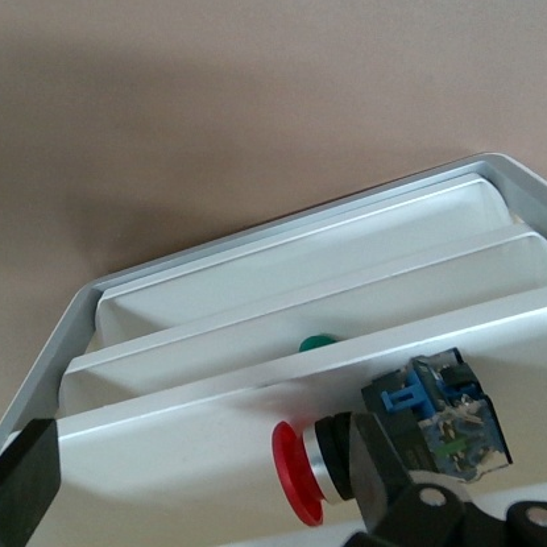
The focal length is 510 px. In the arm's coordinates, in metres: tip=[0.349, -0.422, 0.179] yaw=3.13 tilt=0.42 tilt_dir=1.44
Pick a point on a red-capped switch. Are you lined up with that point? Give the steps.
Red-capped switch: at (303, 475)
Going straight down, the gripper lands at: (236, 195)
Error right in the image: about 0.031 m
Error up in the image: about -0.021 m
Image right, in the arm's axes = (cos(yaw), sin(yaw)) = (cos(3.13), sin(3.13)) = (-1.000, 0.012)
Image up, in the arm's axes = (-sin(yaw), cos(yaw)) = (-0.012, -1.000)
Move = error right * image right + error up * image up = 0.031 * (-1.000, 0.012) + (-0.021) * (-0.012, -1.000) = (-0.031, 0.021) m
Goal = tip + move = (0.349, -0.422) + (-0.031, 0.021) = (0.318, -0.401) m
Length of the move = sqrt((-0.031)^2 + 0.021^2) = 0.037 m
Lined up (within 0.02 m)? 0.037 >= 0.02, so no
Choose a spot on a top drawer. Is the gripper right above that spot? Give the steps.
Top drawer: at (210, 421)
Going straight down, the gripper lands at: (236, 195)
Error right in the image: about -0.003 m
Error up in the image: about -0.024 m
Image right, in the arm's axes = (cos(yaw), sin(yaw)) = (cos(3.13), sin(3.13)) = (-1.000, 0.012)
Image up, in the arm's axes = (-sin(yaw), cos(yaw)) = (-0.012, -1.000)
Move = error right * image right + error up * image up = -0.003 * (-1.000, 0.012) + (-0.024) * (-0.012, -1.000) = (0.003, 0.024) m
Goal = tip + move = (0.349, -0.422) + (0.003, 0.024) = (0.352, -0.398) m
Length of the move = sqrt(0.003^2 + 0.024^2) = 0.024 m
Lined up (within 0.02 m)? 0.024 >= 0.02, so no
